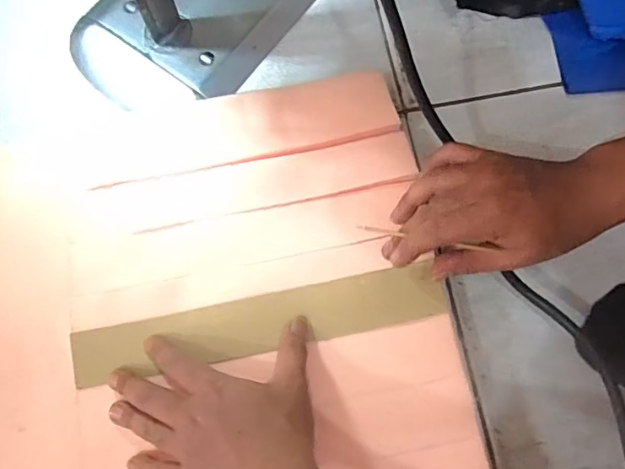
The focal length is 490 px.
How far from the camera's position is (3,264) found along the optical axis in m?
0.404

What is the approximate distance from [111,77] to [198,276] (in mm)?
234

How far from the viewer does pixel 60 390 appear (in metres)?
0.383

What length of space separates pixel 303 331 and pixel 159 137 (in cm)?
22.0

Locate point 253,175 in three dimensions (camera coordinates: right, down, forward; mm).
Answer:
(-51, -50, 425)

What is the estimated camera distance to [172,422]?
34.0cm

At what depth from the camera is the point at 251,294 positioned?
1.308ft

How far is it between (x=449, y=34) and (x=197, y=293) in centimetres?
36.3

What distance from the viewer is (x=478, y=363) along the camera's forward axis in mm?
426

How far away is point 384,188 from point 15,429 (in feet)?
1.130

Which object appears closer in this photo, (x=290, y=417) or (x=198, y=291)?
(x=290, y=417)

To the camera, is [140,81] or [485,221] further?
[140,81]

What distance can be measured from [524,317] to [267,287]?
0.224 metres

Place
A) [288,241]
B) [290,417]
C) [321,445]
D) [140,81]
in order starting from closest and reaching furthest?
[290,417]
[321,445]
[288,241]
[140,81]

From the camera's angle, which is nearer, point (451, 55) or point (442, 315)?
point (442, 315)

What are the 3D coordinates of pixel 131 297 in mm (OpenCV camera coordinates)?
(-147, 51, 400)

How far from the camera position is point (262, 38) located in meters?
0.505

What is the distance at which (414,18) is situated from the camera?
0.511 metres

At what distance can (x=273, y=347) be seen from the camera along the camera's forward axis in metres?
0.393

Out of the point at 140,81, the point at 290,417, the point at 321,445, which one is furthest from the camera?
the point at 140,81

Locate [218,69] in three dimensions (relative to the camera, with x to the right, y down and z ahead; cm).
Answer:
(-9.3, -16.2, 48.5)

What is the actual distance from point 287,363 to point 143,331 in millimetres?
125

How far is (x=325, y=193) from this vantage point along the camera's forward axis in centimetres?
42.0
